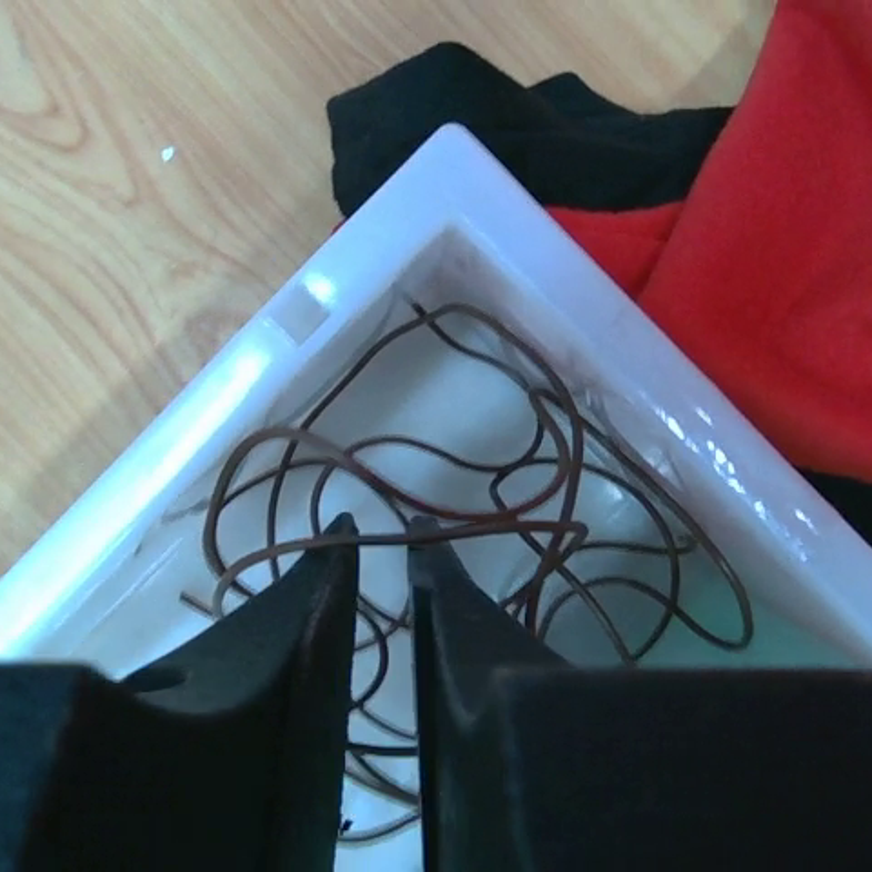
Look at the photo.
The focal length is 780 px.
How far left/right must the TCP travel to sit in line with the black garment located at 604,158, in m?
0.040 m to the right, more or less.
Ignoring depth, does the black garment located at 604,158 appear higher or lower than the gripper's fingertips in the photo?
The black garment located at 604,158 is higher in the photo.
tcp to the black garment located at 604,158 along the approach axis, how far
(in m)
Estimated 0.051 m.
